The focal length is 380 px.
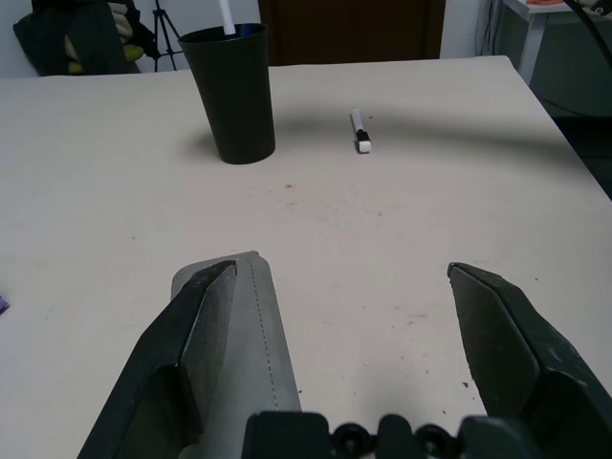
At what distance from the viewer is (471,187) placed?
0.306 metres

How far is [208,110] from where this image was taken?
355 millimetres

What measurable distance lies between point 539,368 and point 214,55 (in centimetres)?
31.7

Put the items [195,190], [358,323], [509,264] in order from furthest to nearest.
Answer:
[195,190], [509,264], [358,323]

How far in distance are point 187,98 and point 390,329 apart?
1.711 ft

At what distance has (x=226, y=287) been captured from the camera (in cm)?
11.4

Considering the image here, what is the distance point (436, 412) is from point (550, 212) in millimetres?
182

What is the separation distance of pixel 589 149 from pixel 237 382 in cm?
209.2

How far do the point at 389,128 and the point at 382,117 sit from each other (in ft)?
0.114

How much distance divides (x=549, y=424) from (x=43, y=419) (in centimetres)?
21.6

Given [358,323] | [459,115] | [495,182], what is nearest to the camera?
[358,323]

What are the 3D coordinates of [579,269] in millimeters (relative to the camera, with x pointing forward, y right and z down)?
(223, 163, 23)

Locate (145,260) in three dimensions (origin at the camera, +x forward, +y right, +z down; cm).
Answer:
(27.5, -11.8, 2.2)

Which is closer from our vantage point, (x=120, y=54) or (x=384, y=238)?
(x=384, y=238)

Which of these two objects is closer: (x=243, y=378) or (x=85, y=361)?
(x=243, y=378)

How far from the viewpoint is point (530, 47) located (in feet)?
4.099

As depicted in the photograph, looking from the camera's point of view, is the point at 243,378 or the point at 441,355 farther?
the point at 441,355

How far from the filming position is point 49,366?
0.684 feet

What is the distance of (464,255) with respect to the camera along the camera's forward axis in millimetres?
243

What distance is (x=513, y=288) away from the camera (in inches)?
3.69

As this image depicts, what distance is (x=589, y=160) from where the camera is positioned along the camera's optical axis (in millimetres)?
1644

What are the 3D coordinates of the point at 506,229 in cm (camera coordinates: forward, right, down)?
(25.9, 13.8, 0.0)

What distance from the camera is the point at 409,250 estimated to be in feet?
0.834
